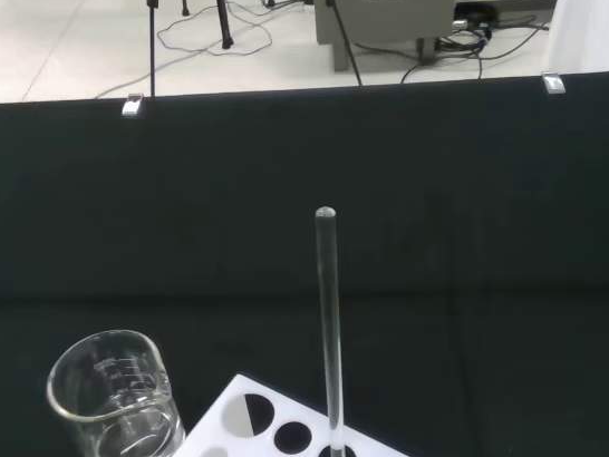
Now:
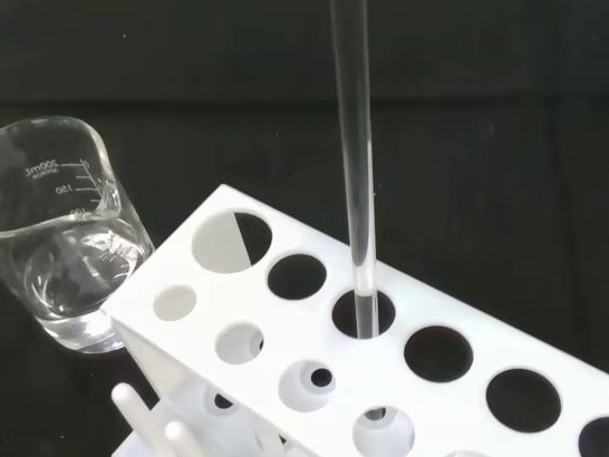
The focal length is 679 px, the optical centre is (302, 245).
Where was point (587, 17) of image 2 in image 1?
[474, 226]
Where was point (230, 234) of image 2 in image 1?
[241, 407]
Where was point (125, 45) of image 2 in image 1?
[136, 248]
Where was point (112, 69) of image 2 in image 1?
[127, 268]
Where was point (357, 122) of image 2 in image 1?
[333, 357]
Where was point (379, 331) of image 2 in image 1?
out of view
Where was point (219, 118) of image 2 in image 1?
[213, 307]
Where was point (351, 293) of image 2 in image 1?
[328, 448]
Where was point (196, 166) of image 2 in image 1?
[199, 345]
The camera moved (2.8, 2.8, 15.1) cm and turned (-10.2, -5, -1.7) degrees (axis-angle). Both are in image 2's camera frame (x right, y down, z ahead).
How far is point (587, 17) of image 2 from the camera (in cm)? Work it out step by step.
Same point in image 1: (474, 226)
Lens distortion: small
Corrected for the turn = (474, 226) rotated by (10.2, 5, 1.7) degrees = (545, 107)
Disparity in y = 107 − 17 = 90 px
Pixels from centre = 107 − 245 = -138 px
Depth = (focal length × move down − pixels from centre × move ahead) ÷ disparity = (679 × 2.8 − (-138) × 15.1) ÷ 90 = (1901.2 − (-2083.8)) ÷ 90 = 3985 ÷ 90 = 44.3 cm
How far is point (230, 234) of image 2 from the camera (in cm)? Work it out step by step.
Same point in image 1: (241, 407)
Lens distortion: small
Corrected for the turn = (241, 407) rotated by (10.2, 5, 1.7) degrees = (298, 282)
Disparity in x = 298 − 230 = 68 px
Pixels from centre = 298 − 302 = -4 px
Depth = (focal length × move right − pixels from centre × move ahead) ÷ disparity = (679 × 2.8 − (-4) × 15.1) ÷ 68 = (1901.2 − (-60.4)) ÷ 68 = 1961.6 ÷ 68 = 28.8 cm
